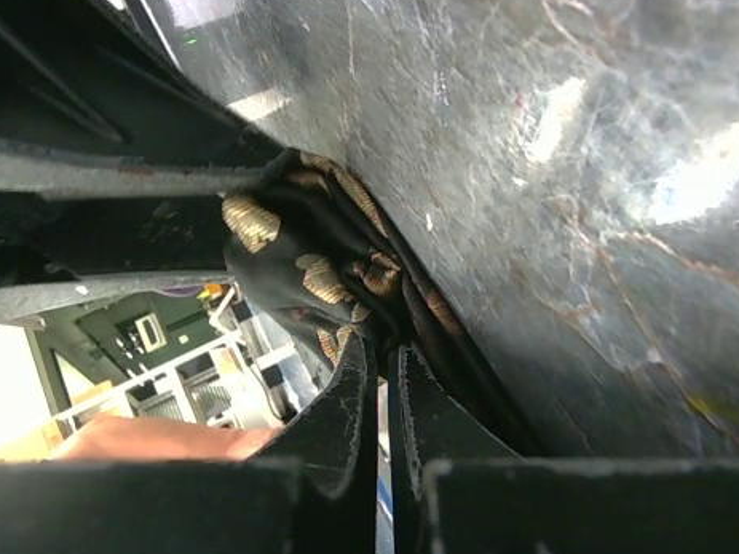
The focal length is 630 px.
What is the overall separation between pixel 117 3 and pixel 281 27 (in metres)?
0.43

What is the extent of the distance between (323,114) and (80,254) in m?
0.07

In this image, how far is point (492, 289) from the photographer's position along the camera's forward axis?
103 millimetres

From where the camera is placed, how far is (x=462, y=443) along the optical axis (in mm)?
84

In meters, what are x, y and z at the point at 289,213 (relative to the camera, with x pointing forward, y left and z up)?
(0.144, 0.018, 0.015)

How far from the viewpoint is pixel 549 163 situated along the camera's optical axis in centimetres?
7.2

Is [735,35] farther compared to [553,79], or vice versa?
[553,79]

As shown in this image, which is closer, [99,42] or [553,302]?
[553,302]

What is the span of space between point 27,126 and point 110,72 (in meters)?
0.03

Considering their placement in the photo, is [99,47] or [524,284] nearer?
[524,284]

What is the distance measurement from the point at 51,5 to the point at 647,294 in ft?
0.52

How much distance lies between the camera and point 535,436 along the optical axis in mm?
115

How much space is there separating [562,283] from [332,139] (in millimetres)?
85

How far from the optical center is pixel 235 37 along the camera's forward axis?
8.03 inches

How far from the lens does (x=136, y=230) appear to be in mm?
167

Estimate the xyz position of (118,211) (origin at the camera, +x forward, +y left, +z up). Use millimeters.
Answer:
(170, 67, 18)

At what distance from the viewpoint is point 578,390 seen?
0.09 metres

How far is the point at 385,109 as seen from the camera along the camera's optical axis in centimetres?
11.2

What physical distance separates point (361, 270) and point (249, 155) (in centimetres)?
3.8

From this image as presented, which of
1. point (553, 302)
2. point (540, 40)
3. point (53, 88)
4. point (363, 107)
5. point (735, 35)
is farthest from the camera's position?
point (53, 88)

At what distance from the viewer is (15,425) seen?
365.0cm

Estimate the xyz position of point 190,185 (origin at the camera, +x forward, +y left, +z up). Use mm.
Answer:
(142, 40, 21)

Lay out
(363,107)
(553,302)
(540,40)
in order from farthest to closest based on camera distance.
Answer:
1. (363,107)
2. (553,302)
3. (540,40)
